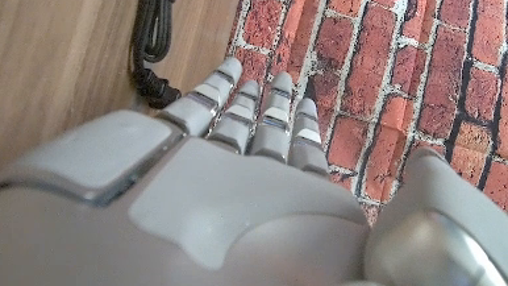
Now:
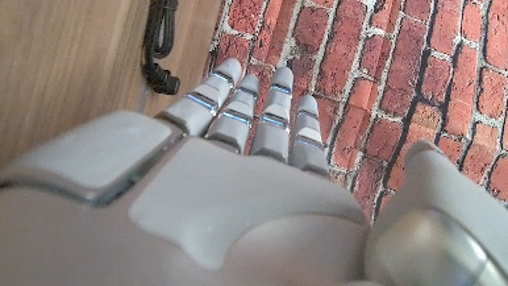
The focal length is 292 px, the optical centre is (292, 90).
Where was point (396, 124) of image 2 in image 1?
[438, 147]
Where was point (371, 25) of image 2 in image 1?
[402, 35]
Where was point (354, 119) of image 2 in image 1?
[387, 142]
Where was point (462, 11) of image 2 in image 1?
[506, 16]
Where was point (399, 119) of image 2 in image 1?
[440, 141]
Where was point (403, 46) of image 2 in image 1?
[440, 58]
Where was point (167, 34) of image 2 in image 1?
[162, 31]
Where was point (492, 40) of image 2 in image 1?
out of view
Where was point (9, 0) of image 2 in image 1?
out of view
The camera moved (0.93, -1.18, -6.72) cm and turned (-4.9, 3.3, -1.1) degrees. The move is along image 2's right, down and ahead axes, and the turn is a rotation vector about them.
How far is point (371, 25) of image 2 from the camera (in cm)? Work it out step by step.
Same point in image 1: (402, 35)
Lens distortion: small
Without the rotation = (402, 35) rotated by (4.9, -3.3, 1.1) degrees = (386, 12)
Disparity in x = 386 - 371 = 15 px
Pixels from centre = 386 - 292 = 94 px
Depth = (focal length * move right - pixels from centre * move ahead) / disparity = (292 * 0.93 - 94 * (-6.72)) / 15 = (271.56 - (-631.68)) / 15 = 903.24 / 15 = 60.2 cm
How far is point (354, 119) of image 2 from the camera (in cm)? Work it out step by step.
Same point in image 1: (387, 142)
Lens distortion: small
Without the rotation = (387, 142) rotated by (4.9, -3.3, 1.1) degrees = (367, 118)
Disparity in x = 367 - 354 = 13 px
Pixels from centre = 367 - 292 = 75 px
Depth = (focal length * move right - pixels from centre * move ahead) / disparity = (292 * 0.93 - 75 * (-6.72)) / 13 = (271.56 - (-504)) / 13 = 775.56 / 13 = 59.7 cm
